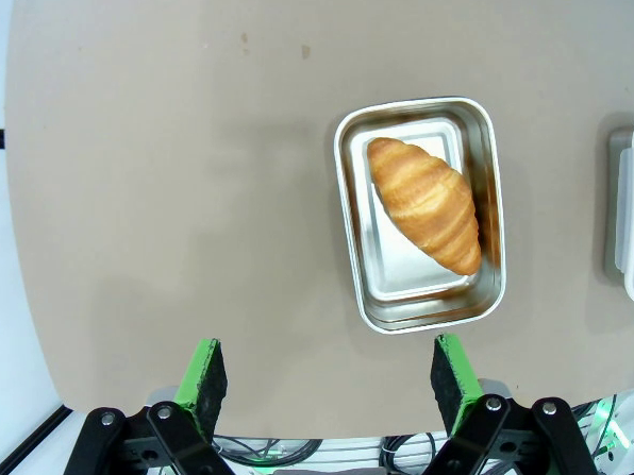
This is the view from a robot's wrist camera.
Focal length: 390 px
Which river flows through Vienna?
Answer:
The Danube
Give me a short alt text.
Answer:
A golden croissant in a shiny metal tray on a beige tabletop.
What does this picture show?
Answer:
A croissant sits in a rectangular metal tray on a beige table, with two black and green gripper parts at the bottom edge.
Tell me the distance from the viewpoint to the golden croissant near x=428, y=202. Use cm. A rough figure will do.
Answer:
The estimated depth of the golden croissant near x=428, y=202 from the camera is 29 centimeters.
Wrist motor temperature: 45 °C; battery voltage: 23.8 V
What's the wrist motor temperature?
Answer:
The wrist motor temperature is 45 °C.
